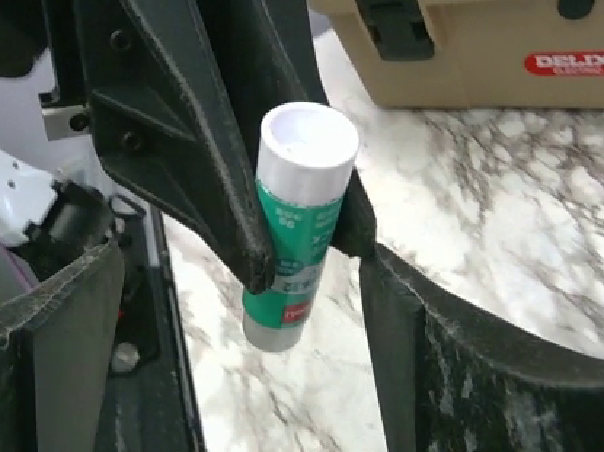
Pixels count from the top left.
Prompt: Estimate the distance from the camera to the point at (277,246). Give it in cm.
Response: 12.6 cm

Prompt: Find the distance between the point at (319,18) and the camera. Give it in cm.
Response: 76.1 cm

Prompt: Can you measure the point at (262,330) to the point at (82,7), in cm?
Response: 9.7 cm

